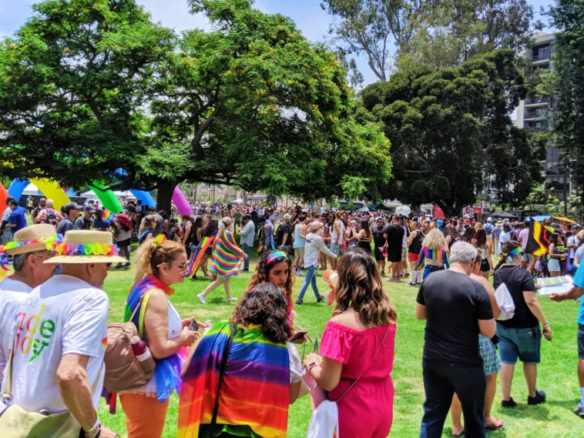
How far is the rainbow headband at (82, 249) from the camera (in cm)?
270.3
